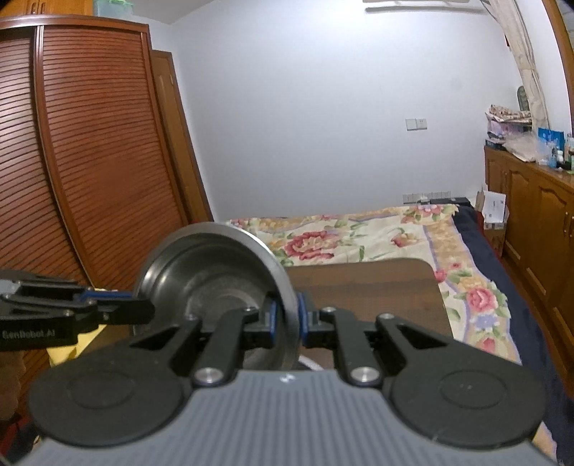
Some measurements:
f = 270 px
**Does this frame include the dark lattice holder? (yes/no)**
No

